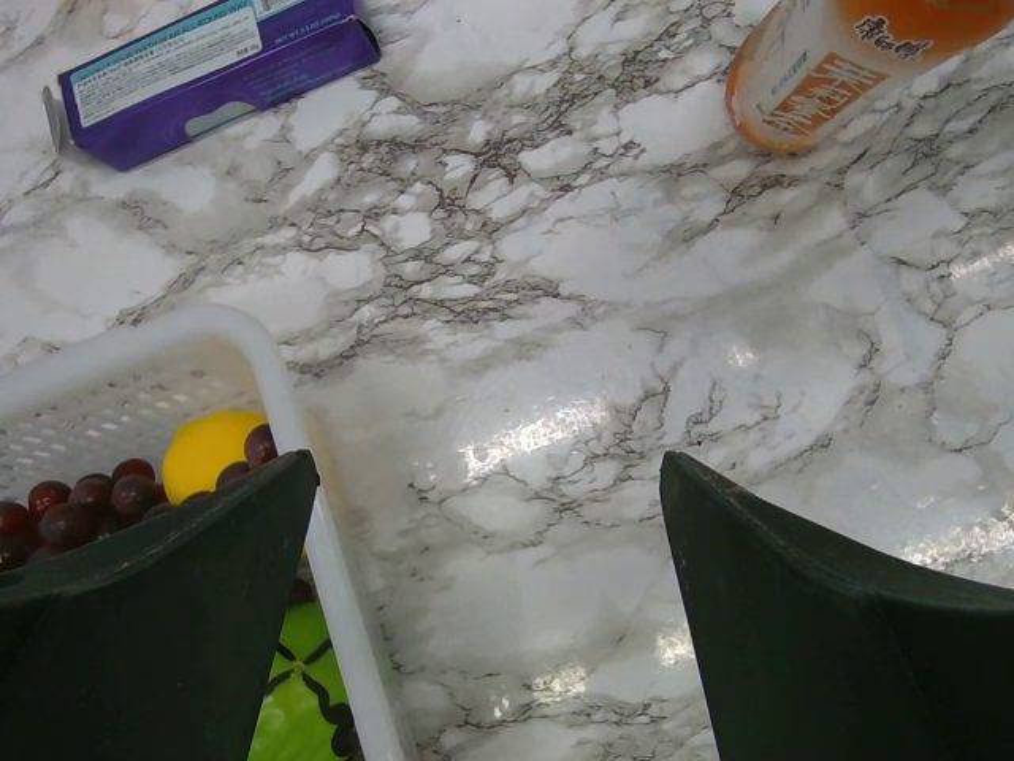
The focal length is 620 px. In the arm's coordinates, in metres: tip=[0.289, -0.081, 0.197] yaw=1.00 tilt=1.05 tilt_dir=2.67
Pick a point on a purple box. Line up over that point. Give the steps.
Purple box: at (233, 59)
Going straight down, the gripper lands at: (561, 482)
Gap right in the image ≈ -0.176 m
Gap up in the image ≈ 0.237 m
Image right, in the arm's axes = (cos(yaw), sin(yaw)) = (cos(1.00), sin(1.00)) = (0.540, 0.841)
Image up, in the arm's axes = (-sin(yaw), cos(yaw)) = (-0.841, 0.540)
Move = gap right × image right + gap up × image up = -0.176 × (0.540, 0.841) + 0.237 × (-0.841, 0.540) = (-0.294, -0.020) m
Target = tip + move = (0.289, -0.081) + (-0.294, -0.020) = (-0.005, -0.101) m
Length of the move = √((-0.294)² + (-0.020)²) = 0.295 m
Already lined up (within 0.02 m)? 0.295 ≥ 0.02, so no
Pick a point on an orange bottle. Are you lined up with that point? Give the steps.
Orange bottle: at (815, 56)
Going straight down, the gripper lands at: (561, 482)
Gap right in the image ≈ 0.113 m
Gap up in the image ≈ 0.161 m
Image right, in the arm's axes = (cos(yaw), sin(yaw)) = (cos(1.00), sin(1.00)) = (0.540, 0.841)
Image up, in the arm's axes = (-sin(yaw), cos(yaw)) = (-0.841, 0.540)
Move = gap right × image right + gap up × image up = 0.113 × (0.540, 0.841) + 0.161 × (-0.841, 0.540) = (-0.074, 0.182) m
Target = tip + move = (0.289, -0.081) + (-0.074, 0.182) = (0.215, 0.101) m
Length of the move = √((-0.074)² + 0.182²) = 0.196 m
Lined up (within 0.02 m)? 0.196 ≥ 0.02, so no
